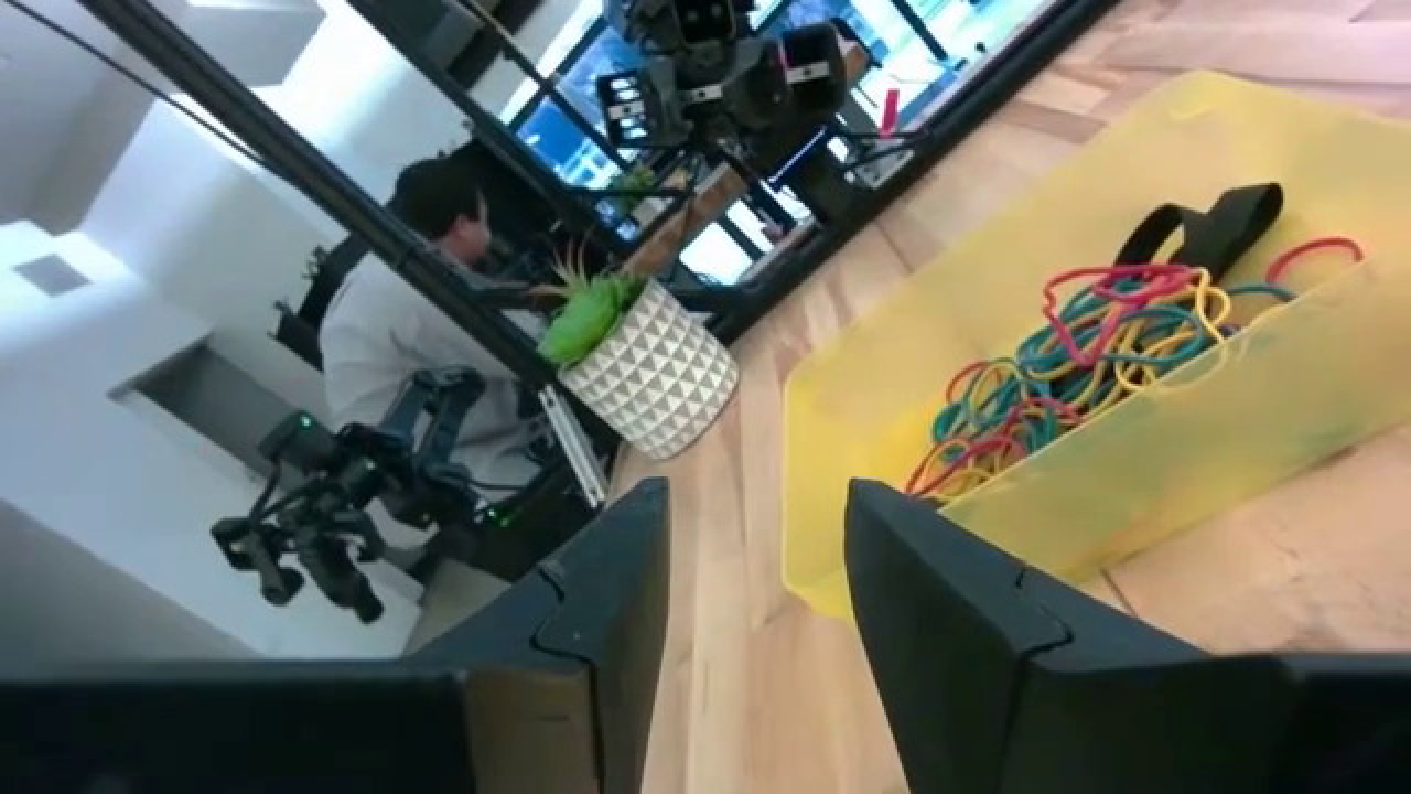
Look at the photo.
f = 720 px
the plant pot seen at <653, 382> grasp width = 12 centimetres
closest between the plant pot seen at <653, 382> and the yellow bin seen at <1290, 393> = the yellow bin
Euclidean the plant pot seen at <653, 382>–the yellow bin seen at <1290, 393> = 47 centimetres
